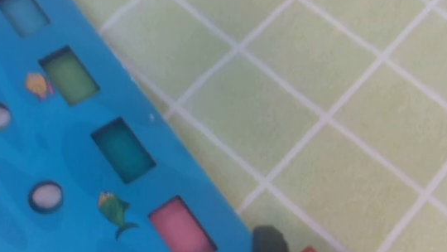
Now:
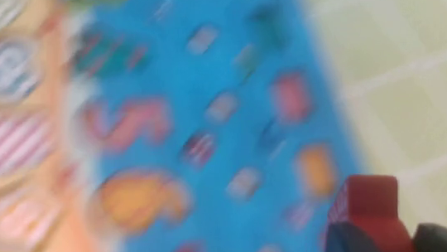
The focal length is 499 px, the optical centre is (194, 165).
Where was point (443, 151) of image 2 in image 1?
[382, 201]
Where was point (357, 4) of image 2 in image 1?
[221, 63]
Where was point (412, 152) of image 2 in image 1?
[352, 216]
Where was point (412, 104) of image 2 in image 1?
[328, 159]
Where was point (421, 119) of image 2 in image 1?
[345, 173]
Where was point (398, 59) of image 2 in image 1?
[291, 111]
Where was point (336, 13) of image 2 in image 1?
[203, 82]
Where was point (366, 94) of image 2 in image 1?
[275, 167]
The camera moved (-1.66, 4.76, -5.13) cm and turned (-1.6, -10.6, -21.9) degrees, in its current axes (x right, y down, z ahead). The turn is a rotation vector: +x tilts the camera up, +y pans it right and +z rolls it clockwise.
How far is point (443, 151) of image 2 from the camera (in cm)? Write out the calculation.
Match in image 1: (382, 201)
Lens distortion: small
Without the rotation = (382, 201) rotated by (1.6, 10.6, 21.9) degrees = (466, 282)
Shift in y = 282 - 151 = 131 px
Pixels from centre = 282 - 165 = 117 px
Depth = (focal length × move down - pixels from centre × move ahead) / shift = (499 × 4.76 - 117 × (-5.13)) / 131 = (2375.24 - (-600.21)) / 131 = 2975.45 / 131 = 22.7 cm
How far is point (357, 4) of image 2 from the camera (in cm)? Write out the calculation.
Match in image 1: (221, 63)
Lens distortion: small
Without the rotation = (221, 63) rotated by (1.6, 10.6, 21.9) degrees = (355, 81)
Shift in y = 81 - 4 = 77 px
Pixels from centre = 81 - 165 = -84 px
Depth = (focal length × move down - pixels from centre × move ahead) / shift = (499 × 4.76 - (-84) × (-5.13)) / 77 = (2375.24 - 430.92) / 77 = 1944.32 / 77 = 25.3 cm
